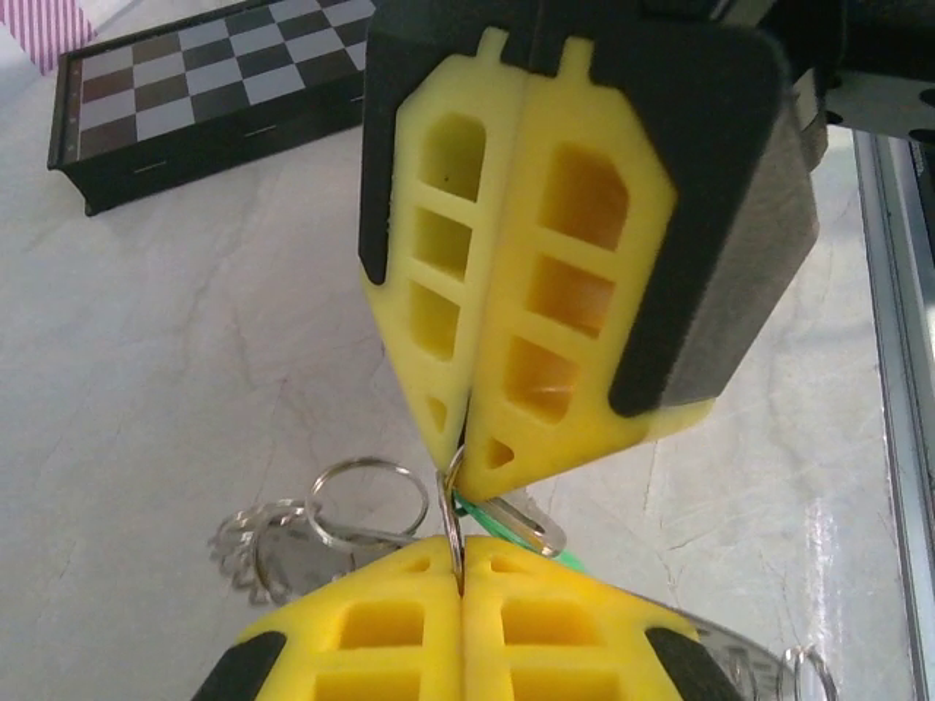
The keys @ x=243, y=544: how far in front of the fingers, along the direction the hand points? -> Roughly 12.0 cm
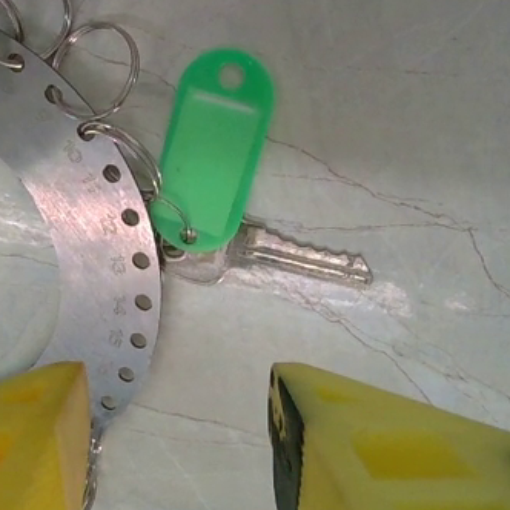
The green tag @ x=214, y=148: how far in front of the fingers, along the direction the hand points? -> Roughly 5.9 cm
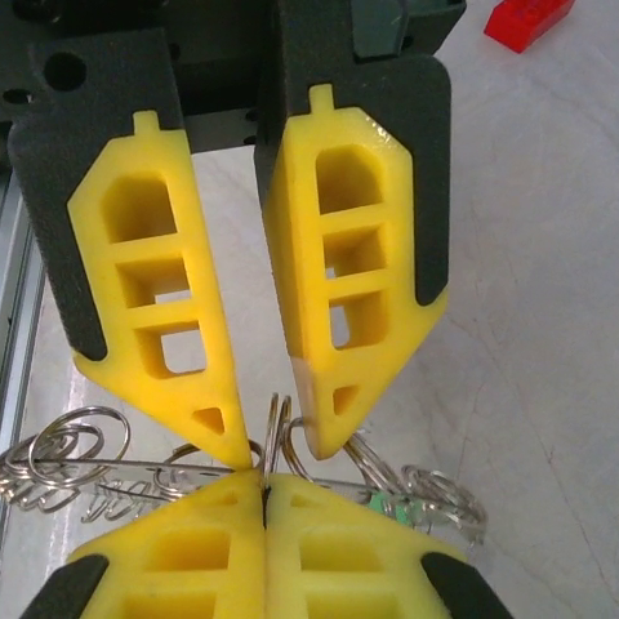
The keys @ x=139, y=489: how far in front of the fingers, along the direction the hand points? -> Roughly 2.8 cm
